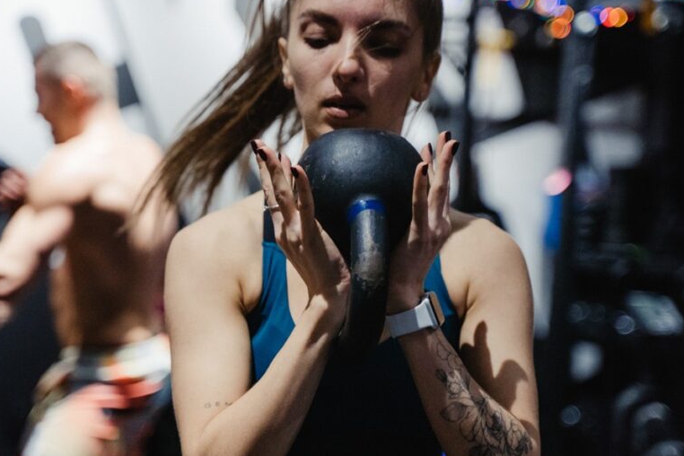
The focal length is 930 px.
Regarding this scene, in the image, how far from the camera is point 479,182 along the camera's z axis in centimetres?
533

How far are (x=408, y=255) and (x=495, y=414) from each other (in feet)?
0.94

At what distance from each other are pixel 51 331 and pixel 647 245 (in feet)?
12.5

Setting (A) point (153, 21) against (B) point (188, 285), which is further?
(A) point (153, 21)

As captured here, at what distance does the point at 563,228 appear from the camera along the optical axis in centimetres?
446

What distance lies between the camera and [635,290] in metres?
5.41

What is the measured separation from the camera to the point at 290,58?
1.44 meters

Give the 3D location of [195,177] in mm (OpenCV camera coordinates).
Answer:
(-267, -92, 1688)

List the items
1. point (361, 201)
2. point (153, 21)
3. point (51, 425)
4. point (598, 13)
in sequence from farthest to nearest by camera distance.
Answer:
point (598, 13), point (153, 21), point (51, 425), point (361, 201)

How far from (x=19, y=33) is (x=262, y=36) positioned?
2.90 meters

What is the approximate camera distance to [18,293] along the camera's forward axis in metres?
3.03

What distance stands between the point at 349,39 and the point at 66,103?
208 centimetres

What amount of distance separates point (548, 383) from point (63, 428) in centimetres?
255

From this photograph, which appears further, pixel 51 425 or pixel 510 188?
pixel 510 188

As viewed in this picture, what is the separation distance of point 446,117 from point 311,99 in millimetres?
4441

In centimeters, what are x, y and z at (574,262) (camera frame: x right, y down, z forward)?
(113, 17, 454)

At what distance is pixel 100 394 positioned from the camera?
2.82 meters

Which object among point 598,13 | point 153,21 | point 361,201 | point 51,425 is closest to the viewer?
point 361,201

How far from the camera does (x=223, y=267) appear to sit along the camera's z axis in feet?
4.50

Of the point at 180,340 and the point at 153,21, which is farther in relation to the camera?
the point at 153,21

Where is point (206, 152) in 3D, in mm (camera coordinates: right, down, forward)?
(-247, -138, 1685)

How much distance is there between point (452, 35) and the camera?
236 inches

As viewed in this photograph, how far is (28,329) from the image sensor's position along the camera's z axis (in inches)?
165
